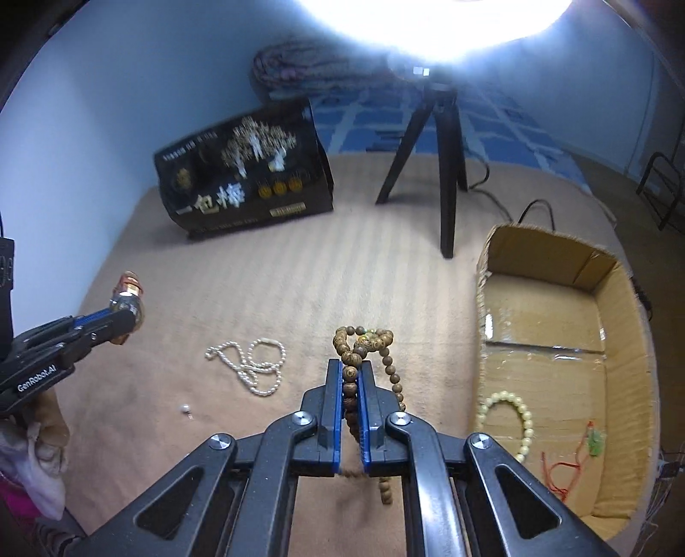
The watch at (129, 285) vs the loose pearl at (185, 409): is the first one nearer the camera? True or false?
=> true
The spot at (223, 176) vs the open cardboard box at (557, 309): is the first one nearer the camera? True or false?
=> false
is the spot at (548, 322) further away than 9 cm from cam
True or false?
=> true
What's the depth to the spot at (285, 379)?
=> 21.8 cm
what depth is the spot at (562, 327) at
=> 19.0 cm
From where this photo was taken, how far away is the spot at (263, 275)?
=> 28.7 cm
